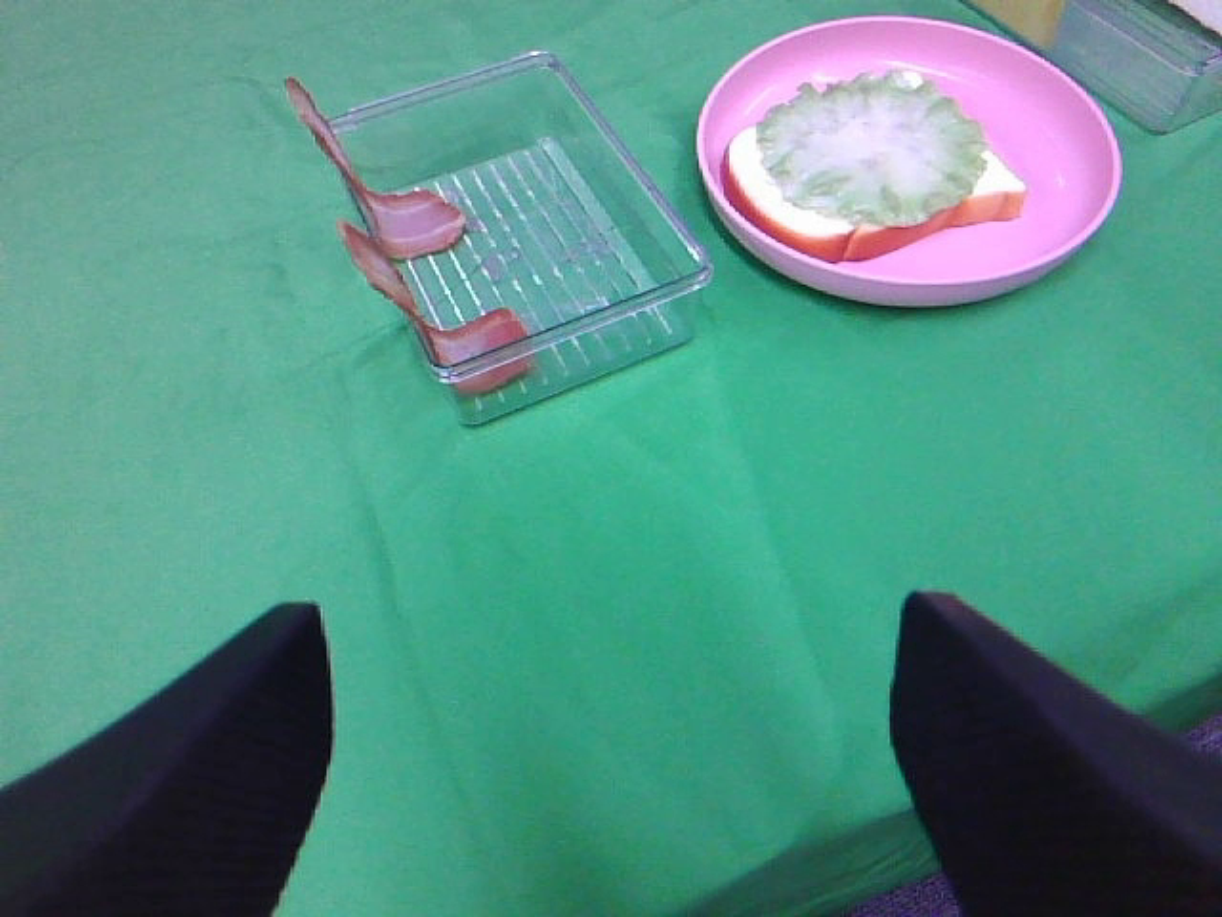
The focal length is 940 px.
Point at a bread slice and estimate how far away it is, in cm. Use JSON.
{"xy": [825, 237], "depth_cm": 46.0}
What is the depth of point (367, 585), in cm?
38.4
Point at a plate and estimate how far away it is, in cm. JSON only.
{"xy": [1041, 123], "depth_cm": 51.5}
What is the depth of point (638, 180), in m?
0.45
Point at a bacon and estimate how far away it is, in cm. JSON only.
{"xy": [417, 224], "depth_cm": 50.0}
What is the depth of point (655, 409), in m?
0.43
